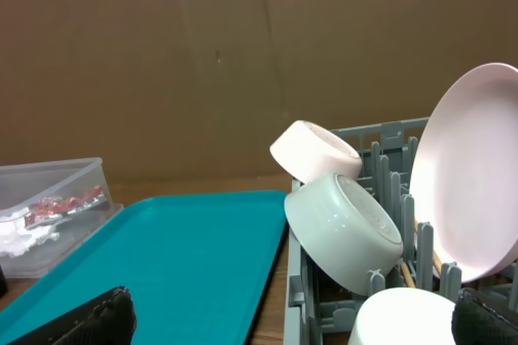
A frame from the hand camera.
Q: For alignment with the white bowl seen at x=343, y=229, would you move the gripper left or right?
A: right
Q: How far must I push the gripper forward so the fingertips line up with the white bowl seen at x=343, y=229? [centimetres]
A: 14.6
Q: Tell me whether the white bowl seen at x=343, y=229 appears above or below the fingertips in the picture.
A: above
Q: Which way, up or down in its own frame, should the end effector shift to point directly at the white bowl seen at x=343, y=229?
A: down
